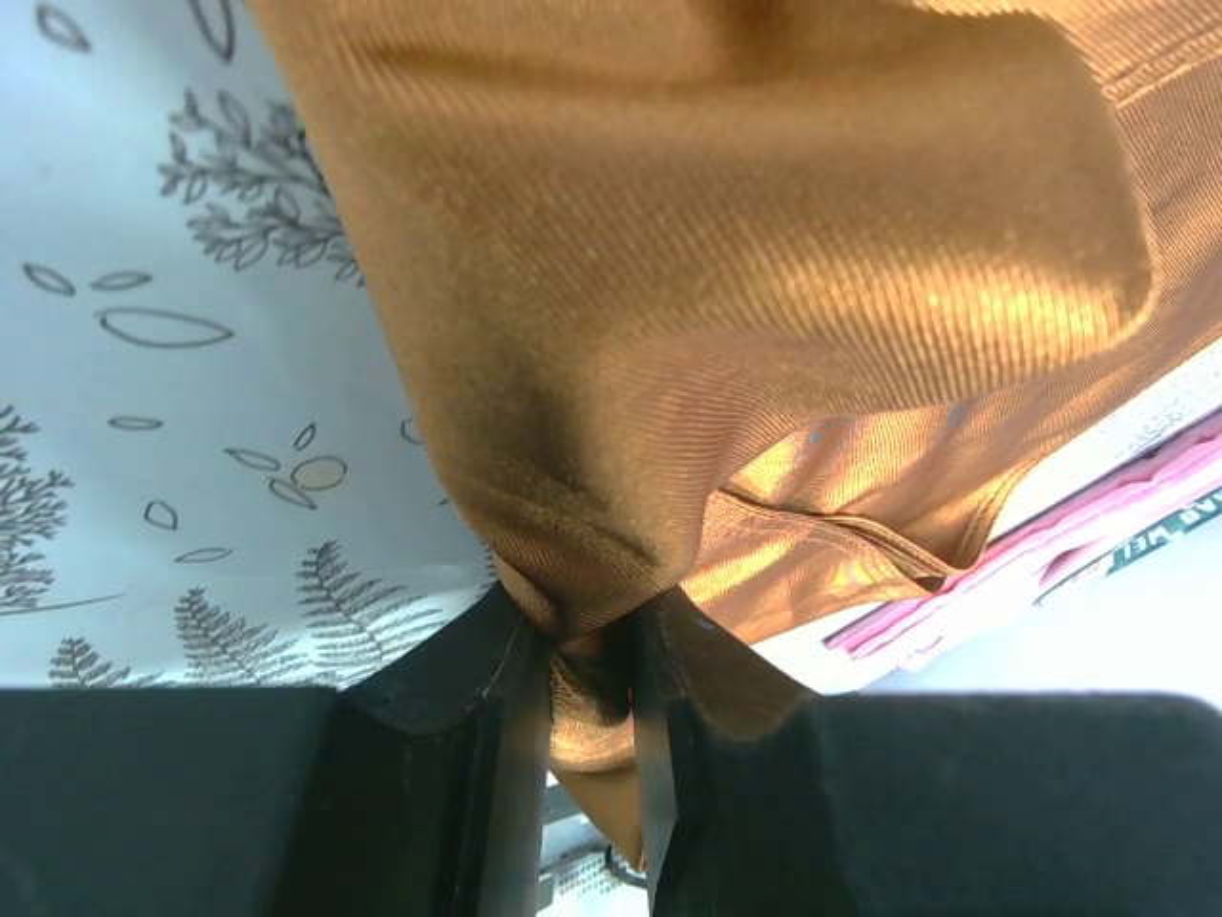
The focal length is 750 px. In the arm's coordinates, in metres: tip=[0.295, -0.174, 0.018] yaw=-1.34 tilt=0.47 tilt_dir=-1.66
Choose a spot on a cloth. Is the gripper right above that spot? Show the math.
Cloth: pixel (669, 237)
Where the gripper would land: (579, 537)
Gap right in the picture: about 0.006 m
Gap up in the picture: about 0.084 m
Picture right, in the arm's axes = (cos(yaw), sin(yaw)) = (cos(-1.34), sin(-1.34)) = (0.229, -0.973)
Picture up, in the arm's axes = (-sin(yaw), cos(yaw)) = (0.973, 0.229)
Move = gap right * picture right + gap up * picture up = 0.006 * (0.229, -0.973) + 0.084 * (0.973, 0.229) = (0.083, 0.013) m
Target = tip + move = (0.295, -0.174) + (0.083, 0.013) = (0.378, -0.161) m
Length of the move = sqrt(0.083^2 + 0.013^2) = 0.084 m
Lined up (within 0.02 m)? 0.084 >= 0.02, so no
